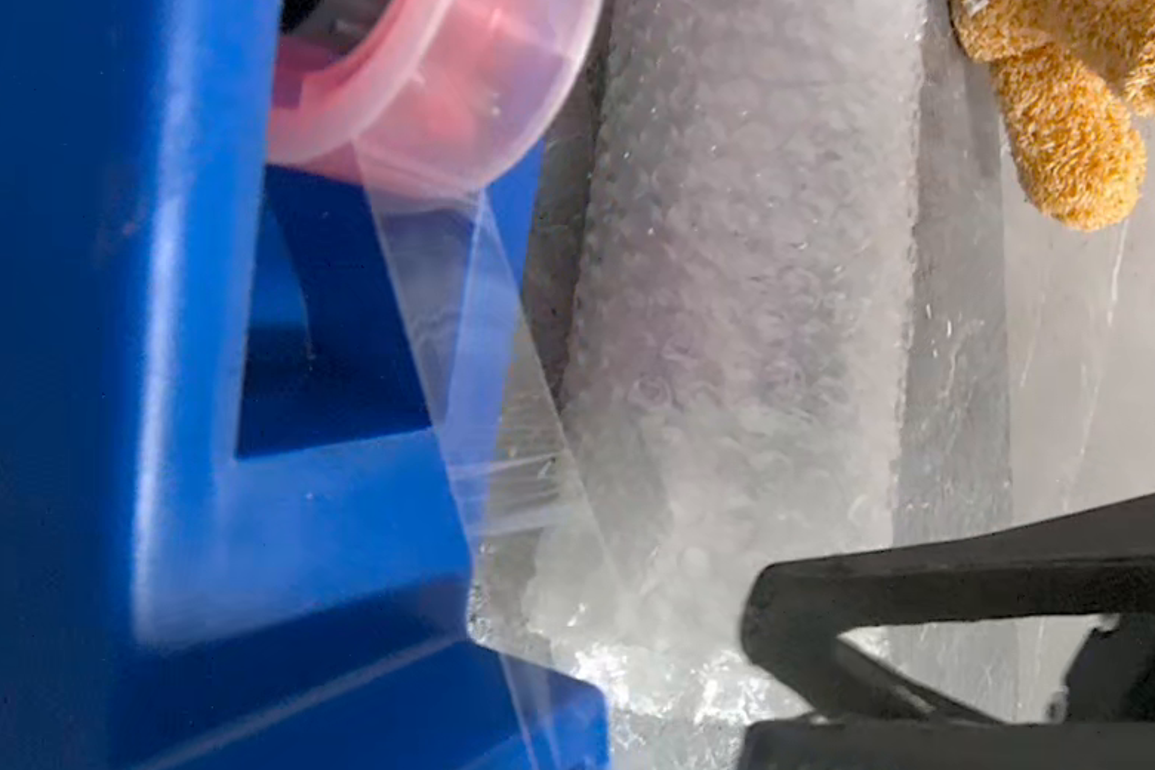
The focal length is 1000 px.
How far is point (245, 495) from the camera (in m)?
0.089
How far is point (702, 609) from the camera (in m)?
0.183
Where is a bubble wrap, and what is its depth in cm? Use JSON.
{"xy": [736, 369], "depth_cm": 19.2}
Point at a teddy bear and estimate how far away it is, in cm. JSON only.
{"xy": [1111, 24], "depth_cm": 50.9}
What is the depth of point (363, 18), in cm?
9.1
